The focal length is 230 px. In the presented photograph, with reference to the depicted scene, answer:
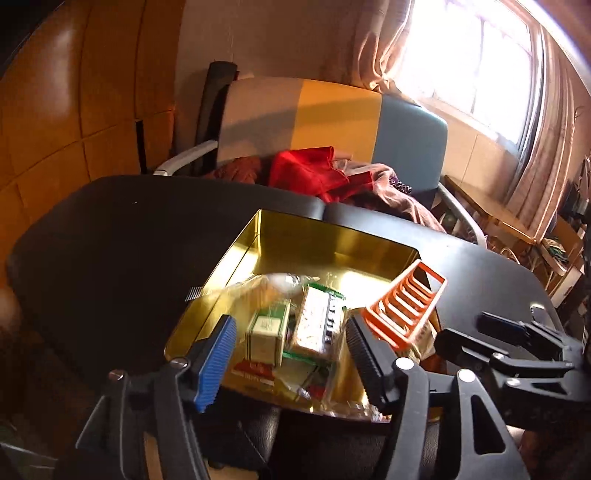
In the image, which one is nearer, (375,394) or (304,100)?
(375,394)

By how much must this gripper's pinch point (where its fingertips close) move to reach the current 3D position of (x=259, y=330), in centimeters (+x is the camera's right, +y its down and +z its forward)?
(-2.4, 2.1, 3.8)

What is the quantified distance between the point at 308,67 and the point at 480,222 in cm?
121.7

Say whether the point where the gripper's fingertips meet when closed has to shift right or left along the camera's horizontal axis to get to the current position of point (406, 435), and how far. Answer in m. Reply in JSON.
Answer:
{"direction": "right", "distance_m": 0.031}

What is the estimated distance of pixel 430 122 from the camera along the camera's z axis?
31.77 inches

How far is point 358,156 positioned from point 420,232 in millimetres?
588

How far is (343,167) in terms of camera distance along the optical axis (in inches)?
33.03

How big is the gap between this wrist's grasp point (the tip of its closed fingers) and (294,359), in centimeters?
8.4

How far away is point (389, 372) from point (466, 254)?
584 mm

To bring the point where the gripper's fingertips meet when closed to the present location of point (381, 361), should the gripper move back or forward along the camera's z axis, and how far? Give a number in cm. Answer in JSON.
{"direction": "back", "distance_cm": 5.2}

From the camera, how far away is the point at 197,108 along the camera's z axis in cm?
114.5

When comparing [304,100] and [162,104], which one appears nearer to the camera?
[304,100]

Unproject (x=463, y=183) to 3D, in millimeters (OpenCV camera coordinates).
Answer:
(1148, -493, 1135)

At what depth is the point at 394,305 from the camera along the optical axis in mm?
185

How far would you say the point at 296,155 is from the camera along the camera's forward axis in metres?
0.883

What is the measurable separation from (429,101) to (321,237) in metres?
1.329

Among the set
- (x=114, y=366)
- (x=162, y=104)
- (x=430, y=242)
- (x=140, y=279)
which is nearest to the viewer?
(x=114, y=366)

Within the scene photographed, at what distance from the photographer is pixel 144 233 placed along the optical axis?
14.98 inches

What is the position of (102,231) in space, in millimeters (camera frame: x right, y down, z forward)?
(-417, -58, 372)

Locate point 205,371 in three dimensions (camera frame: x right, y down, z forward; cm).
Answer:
(-3.3, 4.4, 7.5)

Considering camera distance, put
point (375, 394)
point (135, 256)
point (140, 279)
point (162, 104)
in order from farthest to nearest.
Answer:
point (162, 104) → point (135, 256) → point (140, 279) → point (375, 394)

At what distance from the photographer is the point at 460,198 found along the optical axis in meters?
0.951

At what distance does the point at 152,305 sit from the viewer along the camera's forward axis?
26.7 centimetres

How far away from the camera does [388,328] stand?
15.2cm

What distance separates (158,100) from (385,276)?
5.005ft

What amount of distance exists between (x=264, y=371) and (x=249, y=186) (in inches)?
19.51

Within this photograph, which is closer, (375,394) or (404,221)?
(375,394)
